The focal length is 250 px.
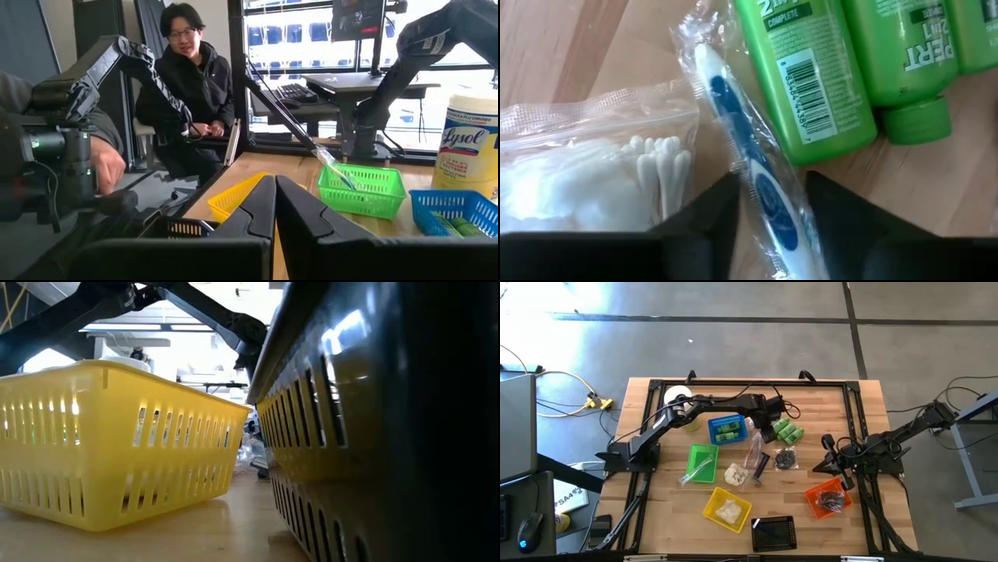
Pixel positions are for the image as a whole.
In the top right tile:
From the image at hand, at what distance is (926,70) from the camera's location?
93mm

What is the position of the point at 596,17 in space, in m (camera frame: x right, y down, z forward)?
(-0.067, -0.054, 0.108)

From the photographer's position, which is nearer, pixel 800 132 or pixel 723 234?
pixel 723 234

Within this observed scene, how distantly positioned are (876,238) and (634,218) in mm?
78

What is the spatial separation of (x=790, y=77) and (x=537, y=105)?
0.109 metres

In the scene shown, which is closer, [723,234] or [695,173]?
[723,234]

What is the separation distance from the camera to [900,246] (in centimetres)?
4.8

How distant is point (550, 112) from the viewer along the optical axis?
10.7cm

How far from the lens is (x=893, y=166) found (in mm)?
124

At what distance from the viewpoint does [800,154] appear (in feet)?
0.297

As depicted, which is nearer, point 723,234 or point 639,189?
point 723,234

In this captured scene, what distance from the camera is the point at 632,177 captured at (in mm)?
91

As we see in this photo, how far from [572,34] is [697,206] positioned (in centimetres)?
9.7

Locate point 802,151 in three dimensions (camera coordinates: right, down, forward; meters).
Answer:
(0.019, 0.003, 0.090)

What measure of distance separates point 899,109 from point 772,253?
8.0 cm

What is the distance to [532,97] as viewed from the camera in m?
0.108

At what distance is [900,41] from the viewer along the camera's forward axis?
0.091m
